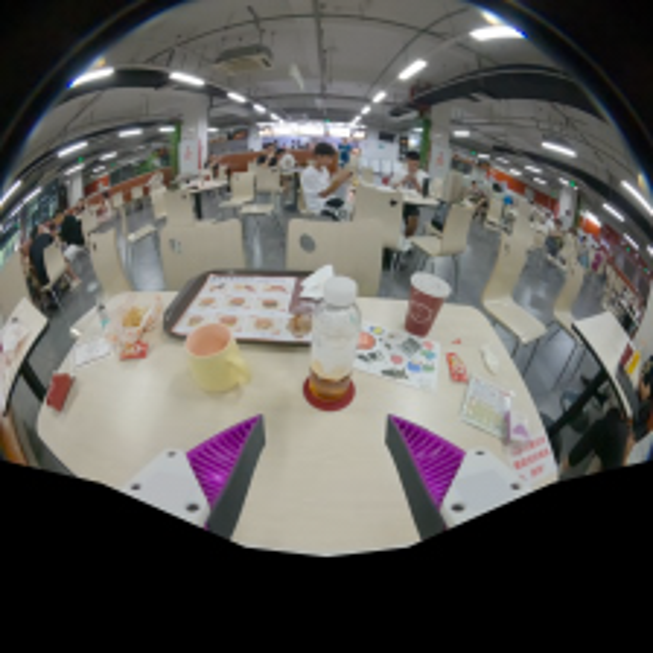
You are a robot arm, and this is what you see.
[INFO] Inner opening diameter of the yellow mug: 77 mm
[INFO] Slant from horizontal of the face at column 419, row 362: 2 degrees
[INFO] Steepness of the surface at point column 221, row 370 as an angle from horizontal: 84 degrees
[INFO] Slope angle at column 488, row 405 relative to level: 1 degree
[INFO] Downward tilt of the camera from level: 40 degrees
